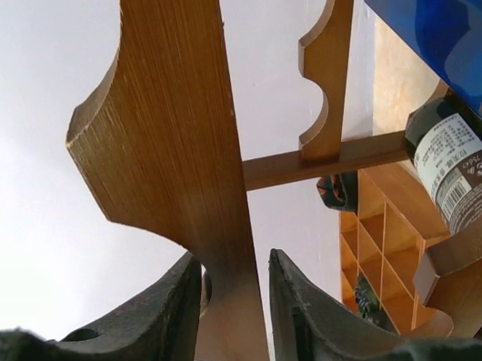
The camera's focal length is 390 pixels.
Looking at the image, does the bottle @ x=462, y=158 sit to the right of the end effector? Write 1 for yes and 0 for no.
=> 1
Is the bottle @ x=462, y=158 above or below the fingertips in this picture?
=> above
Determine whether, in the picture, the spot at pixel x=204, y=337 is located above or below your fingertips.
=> below
